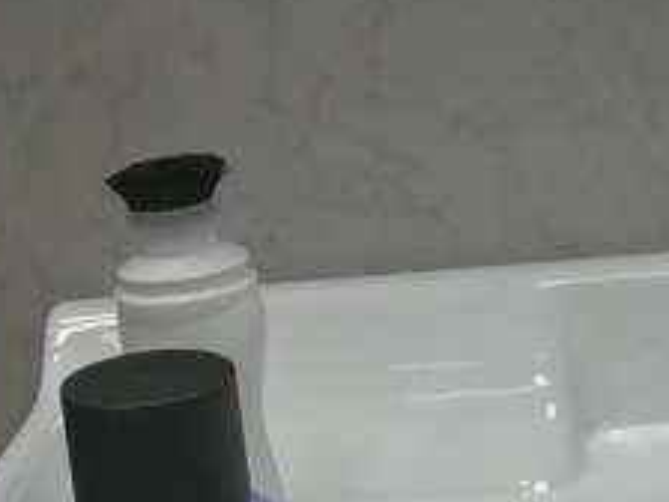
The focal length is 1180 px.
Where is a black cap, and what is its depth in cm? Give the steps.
Position in the image: (153, 422)
Edge pixels: (68, 457), (240, 432)
Apparent size = √((240 - 68)² + (457 - 432)²) = 174 px
True size ≈ 3.1 cm
Depth = focal length · true size / apparent size = 1180 · 3.1 / 174 = 21.0 cm
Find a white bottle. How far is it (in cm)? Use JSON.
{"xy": [186, 288], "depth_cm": 32.6}
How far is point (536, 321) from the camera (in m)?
0.47
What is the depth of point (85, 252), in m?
0.52
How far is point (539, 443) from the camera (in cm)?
45.6
